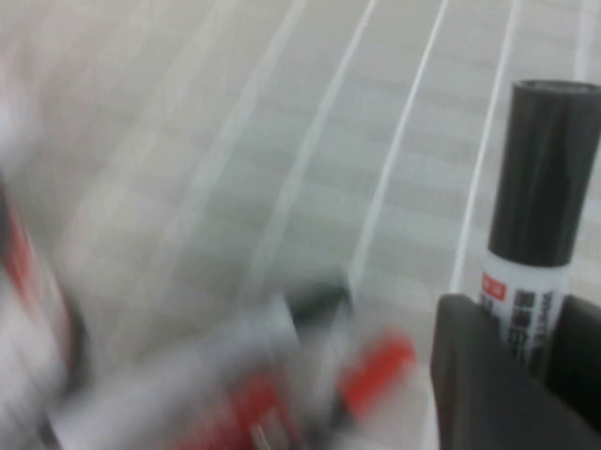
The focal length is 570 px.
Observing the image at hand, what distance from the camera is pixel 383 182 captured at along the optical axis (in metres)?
0.360

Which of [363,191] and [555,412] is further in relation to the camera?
[363,191]

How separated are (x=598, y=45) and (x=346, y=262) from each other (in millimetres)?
268

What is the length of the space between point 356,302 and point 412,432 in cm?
7.2

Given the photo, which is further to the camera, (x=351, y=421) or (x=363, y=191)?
(x=363, y=191)

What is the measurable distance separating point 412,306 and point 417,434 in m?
0.067

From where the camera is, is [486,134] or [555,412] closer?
[555,412]

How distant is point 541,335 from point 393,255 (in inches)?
8.47

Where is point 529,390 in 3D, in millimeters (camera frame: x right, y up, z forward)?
(32, -21, 77)

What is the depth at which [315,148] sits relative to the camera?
1.255ft

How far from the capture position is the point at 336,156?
37.7cm

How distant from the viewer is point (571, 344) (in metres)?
0.100

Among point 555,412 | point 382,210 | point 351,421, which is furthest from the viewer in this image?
point 382,210

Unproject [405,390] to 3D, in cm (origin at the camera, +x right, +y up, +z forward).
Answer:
(5.3, -7.6, 27.1)

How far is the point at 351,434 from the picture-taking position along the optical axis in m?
0.261

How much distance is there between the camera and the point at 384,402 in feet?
0.881

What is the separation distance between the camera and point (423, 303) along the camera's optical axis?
30.0cm

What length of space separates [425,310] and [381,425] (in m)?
0.065

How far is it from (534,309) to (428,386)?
180 millimetres

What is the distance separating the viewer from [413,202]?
0.348 metres

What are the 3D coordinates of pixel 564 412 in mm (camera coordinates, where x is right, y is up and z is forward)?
(33, -22, 70)

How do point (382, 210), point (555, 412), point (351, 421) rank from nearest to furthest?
point (555, 412), point (351, 421), point (382, 210)

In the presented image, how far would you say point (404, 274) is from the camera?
0.315 m
